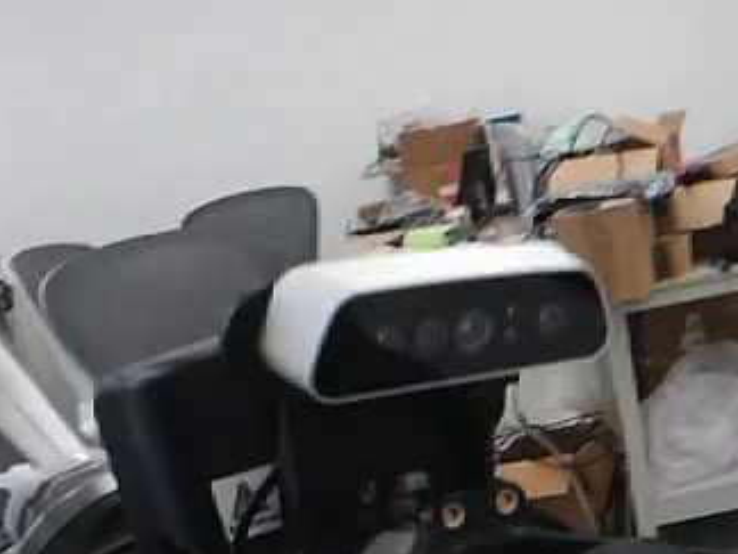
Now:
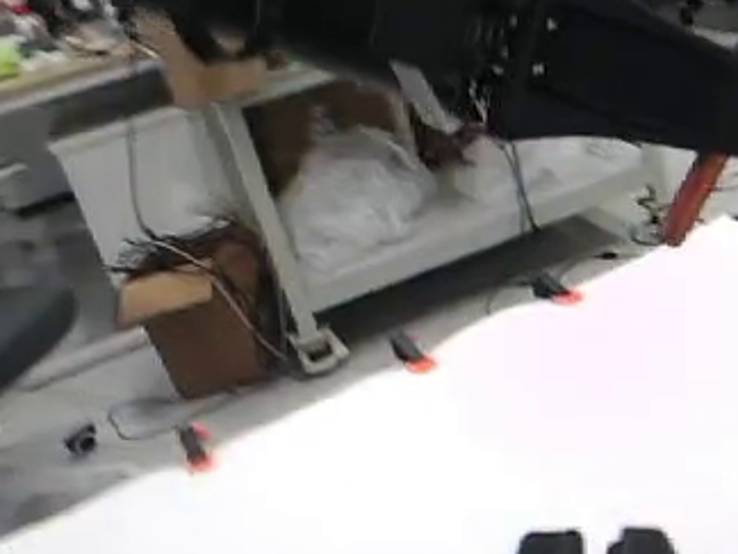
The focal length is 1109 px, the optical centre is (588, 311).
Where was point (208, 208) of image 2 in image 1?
[578, 404]
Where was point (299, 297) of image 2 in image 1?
[646, 506]
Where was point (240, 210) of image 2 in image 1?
[607, 411]
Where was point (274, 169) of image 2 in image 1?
[644, 375]
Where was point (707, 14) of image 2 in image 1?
out of view
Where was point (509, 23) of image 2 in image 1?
moved
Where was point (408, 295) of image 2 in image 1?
out of view
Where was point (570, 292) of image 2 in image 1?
out of view
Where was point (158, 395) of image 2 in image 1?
out of view
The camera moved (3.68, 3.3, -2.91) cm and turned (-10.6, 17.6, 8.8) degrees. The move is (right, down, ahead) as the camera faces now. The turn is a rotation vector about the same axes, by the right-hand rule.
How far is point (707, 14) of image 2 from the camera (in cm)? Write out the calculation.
Same point in image 1: out of view, so can't triangulate
Estimated depth ≈ 373.1 cm
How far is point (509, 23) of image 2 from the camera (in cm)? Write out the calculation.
Same point in image 1: it moved, so can't triangulate
Estimated depth ≈ 28.4 cm
